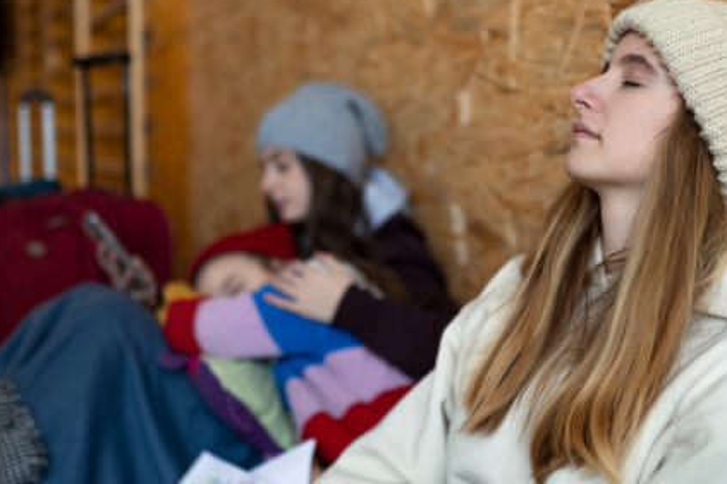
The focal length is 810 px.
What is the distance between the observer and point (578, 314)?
1032 millimetres

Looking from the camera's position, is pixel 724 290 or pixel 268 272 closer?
pixel 724 290

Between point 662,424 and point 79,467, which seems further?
point 79,467

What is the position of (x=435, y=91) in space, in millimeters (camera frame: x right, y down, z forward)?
(160, -334, 1783)

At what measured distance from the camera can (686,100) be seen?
89cm

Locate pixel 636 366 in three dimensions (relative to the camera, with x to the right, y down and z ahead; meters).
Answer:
(0.29, 0.13, 0.87)

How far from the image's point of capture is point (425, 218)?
190cm

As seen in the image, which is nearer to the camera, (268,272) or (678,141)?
(678,141)

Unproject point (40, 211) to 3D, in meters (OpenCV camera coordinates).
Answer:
(-0.78, -0.07, 1.95)

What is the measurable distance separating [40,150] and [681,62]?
412cm

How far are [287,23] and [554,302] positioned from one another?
157cm

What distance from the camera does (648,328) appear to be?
0.88 metres

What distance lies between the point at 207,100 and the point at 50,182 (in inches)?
28.9

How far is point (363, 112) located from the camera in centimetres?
187

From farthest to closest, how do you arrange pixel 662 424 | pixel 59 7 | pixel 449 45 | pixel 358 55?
1. pixel 59 7
2. pixel 358 55
3. pixel 449 45
4. pixel 662 424

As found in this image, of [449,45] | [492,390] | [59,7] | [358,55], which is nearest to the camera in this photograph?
[492,390]

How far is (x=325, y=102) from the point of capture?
5.98 ft

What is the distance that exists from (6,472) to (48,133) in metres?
1.66

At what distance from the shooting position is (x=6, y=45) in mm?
4584

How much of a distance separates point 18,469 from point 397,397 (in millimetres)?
640

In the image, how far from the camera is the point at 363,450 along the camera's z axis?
45.2 inches

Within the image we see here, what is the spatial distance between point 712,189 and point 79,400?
1.08 m

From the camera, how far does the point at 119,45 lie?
3.15m
